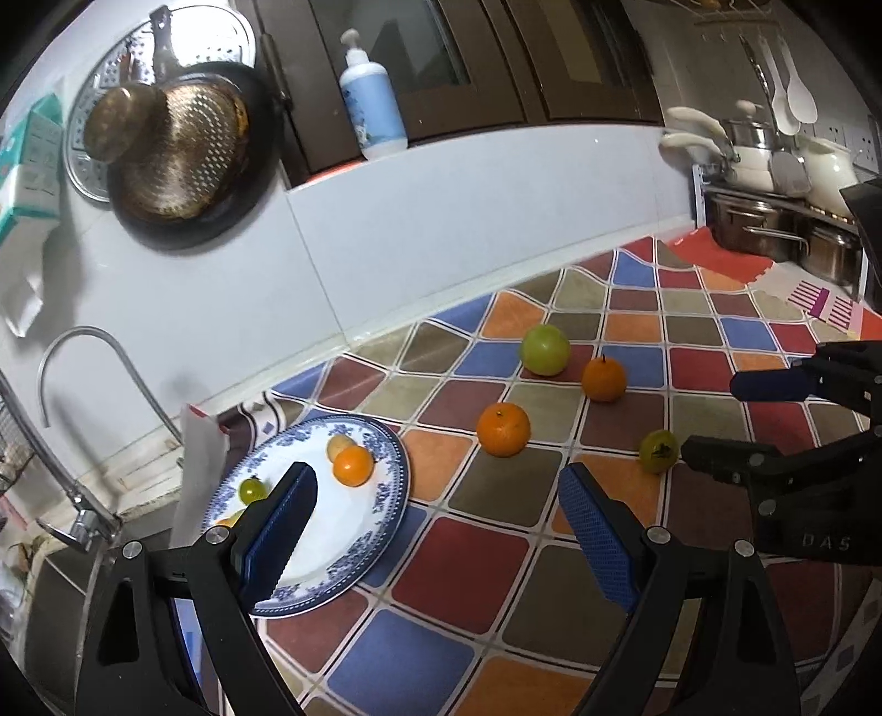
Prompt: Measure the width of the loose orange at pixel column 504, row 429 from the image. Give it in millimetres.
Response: around 42 mm

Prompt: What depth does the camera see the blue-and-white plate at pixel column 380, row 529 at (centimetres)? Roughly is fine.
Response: around 21 cm

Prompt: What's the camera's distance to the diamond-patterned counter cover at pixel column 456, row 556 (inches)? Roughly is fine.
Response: around 8 in

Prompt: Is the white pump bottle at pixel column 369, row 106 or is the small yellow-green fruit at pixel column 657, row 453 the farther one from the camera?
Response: the white pump bottle

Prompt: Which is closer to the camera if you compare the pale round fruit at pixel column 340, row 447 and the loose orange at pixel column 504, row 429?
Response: the loose orange

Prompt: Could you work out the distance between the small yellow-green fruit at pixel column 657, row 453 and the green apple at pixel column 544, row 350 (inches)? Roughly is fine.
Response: around 6 in

